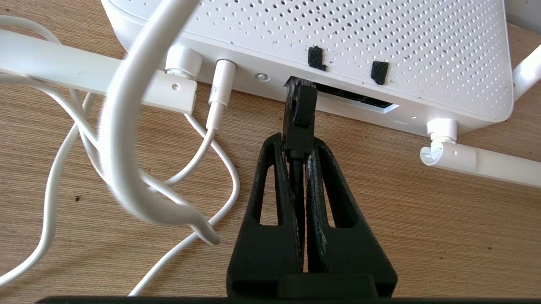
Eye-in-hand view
I'd like to know the distance between point (315,100) and point (91,275).
A) 61 mm
B) 117 mm
B
Which has the larger depth value, point (315,100) or point (342,126)?
A) point (315,100)
B) point (342,126)
B
Based on this photo, what's the distance between point (146,140) and point (244,23)?
A) 32 mm
B) 69 mm
C) 47 mm
D) 102 mm
B
Does the gap between the lens and point (146,140) exceed 70 mm?
A) No
B) Yes
B
i need the depth for point (244,23)
A) 196 mm
B) 113 mm
B
